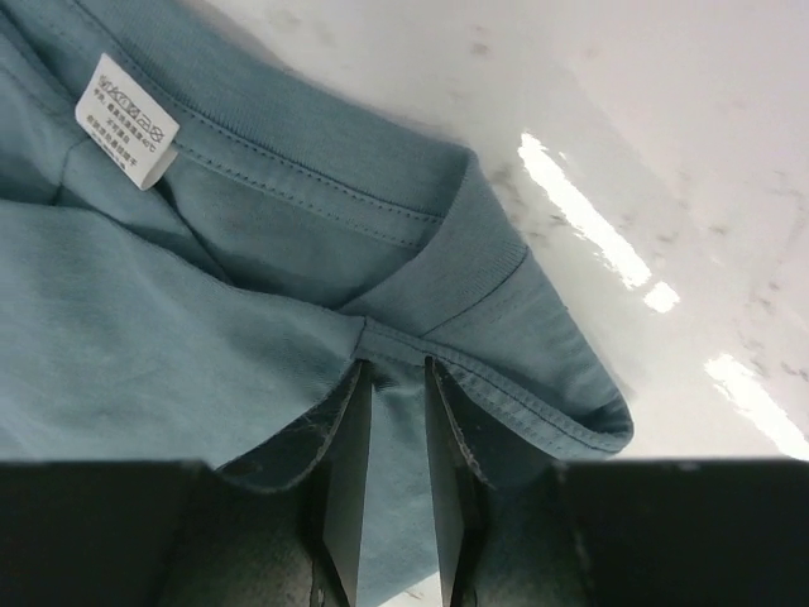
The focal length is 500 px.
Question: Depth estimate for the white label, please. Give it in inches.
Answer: I'd say 4.8 inches.

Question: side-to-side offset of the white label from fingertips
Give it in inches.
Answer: Looks like 2.6 inches left.

